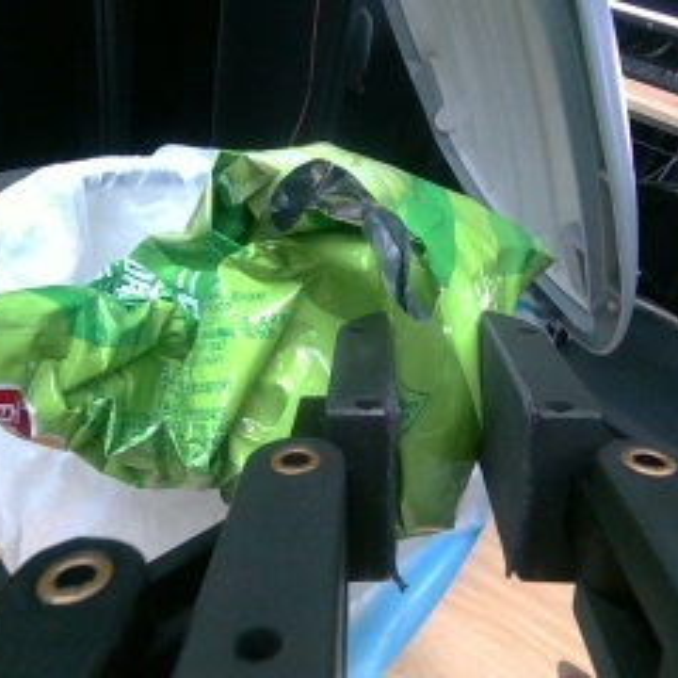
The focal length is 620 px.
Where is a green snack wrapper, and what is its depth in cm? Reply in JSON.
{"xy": [148, 368], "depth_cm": 10.5}
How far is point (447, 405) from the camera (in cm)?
9.4
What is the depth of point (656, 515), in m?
0.06
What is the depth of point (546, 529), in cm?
7.9
